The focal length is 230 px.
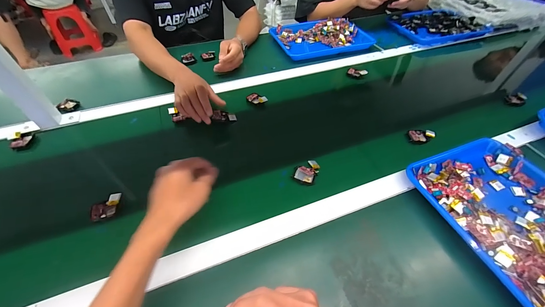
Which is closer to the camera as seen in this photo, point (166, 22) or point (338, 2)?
point (166, 22)

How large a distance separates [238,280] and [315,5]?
3.475 ft

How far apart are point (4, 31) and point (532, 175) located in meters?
2.918

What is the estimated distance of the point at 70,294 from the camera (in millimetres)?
345

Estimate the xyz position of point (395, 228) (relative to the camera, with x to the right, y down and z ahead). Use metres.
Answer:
(0.212, 0.129, 0.399)

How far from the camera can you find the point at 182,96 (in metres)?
0.532

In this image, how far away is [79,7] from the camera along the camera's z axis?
206.0 centimetres

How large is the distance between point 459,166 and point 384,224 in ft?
0.707

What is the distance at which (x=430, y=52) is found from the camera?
83.7cm

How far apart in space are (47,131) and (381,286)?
2.486ft

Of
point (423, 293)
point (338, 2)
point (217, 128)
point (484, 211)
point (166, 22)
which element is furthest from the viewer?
point (338, 2)

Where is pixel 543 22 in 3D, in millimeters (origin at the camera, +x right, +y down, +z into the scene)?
(1125, -544, 961)

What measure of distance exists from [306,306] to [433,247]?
10.67 inches

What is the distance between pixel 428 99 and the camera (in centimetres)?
143.5

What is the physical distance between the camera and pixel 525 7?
0.923 m

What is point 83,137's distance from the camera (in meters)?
0.599

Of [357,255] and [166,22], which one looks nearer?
[357,255]

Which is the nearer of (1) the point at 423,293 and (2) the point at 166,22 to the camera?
(1) the point at 423,293

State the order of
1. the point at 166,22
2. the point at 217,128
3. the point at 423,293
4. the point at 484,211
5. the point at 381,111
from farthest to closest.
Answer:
the point at 381,111
the point at 166,22
the point at 217,128
the point at 484,211
the point at 423,293

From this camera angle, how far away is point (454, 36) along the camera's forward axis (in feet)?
2.804

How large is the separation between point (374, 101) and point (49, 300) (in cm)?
164.3

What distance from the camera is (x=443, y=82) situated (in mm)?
1336

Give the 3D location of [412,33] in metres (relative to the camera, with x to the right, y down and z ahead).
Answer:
(0.524, -0.450, 0.864)
